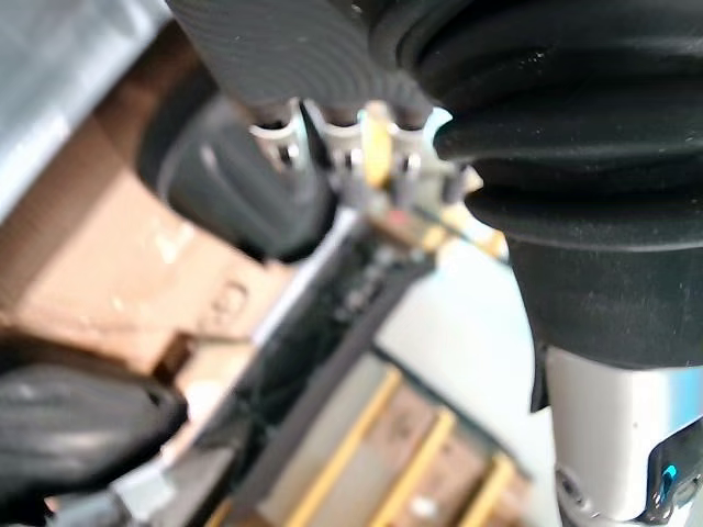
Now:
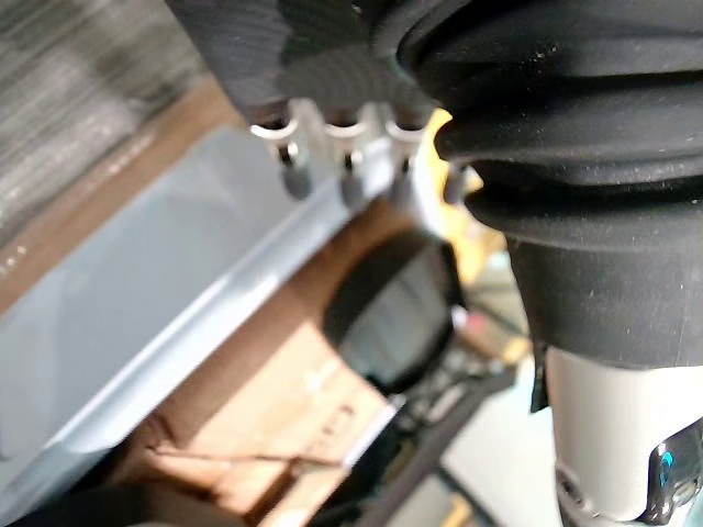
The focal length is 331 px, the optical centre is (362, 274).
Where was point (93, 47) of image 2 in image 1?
out of view
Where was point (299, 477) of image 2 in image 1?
[197, 350]
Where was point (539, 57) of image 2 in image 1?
on the gripper
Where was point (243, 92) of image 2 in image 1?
on the gripper
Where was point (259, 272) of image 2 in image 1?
[32, 103]
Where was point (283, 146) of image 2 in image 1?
on the gripper
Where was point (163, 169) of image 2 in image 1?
out of view
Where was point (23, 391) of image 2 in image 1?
out of view
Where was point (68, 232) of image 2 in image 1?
out of view
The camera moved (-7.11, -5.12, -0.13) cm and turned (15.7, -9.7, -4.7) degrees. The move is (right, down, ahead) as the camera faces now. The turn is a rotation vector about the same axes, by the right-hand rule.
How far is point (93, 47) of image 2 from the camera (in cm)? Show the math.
Match in image 1: out of view, so can't triangulate
Depth by eye ~ 44.1 cm
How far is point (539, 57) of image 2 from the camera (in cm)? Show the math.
Match in image 1: it moves with the camera, so can't triangulate
Depth by eye ~ 5.0 cm
